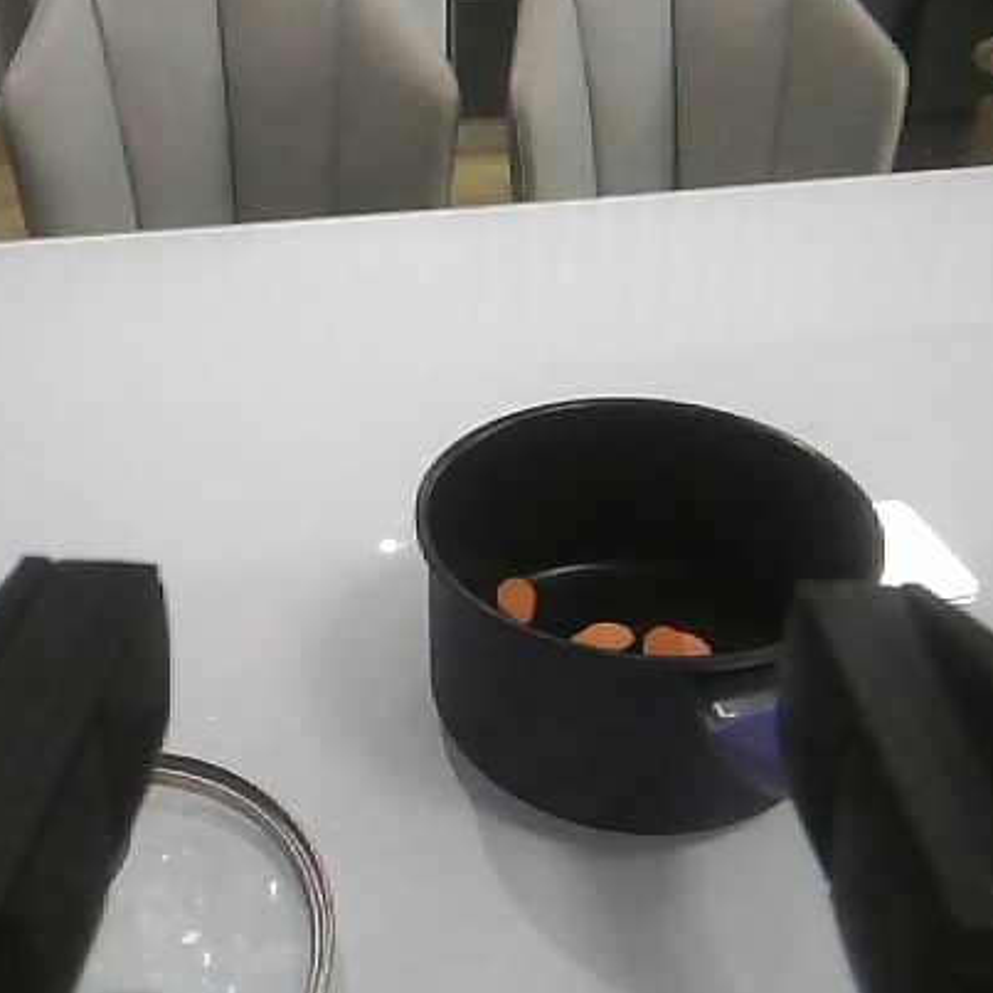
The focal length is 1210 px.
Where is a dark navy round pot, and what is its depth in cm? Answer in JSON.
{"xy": [651, 513], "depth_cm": 53.4}
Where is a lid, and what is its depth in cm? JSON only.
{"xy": [218, 925], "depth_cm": 39.4}
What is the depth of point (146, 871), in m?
0.411
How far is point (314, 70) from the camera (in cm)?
138.1
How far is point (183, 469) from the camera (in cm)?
64.0
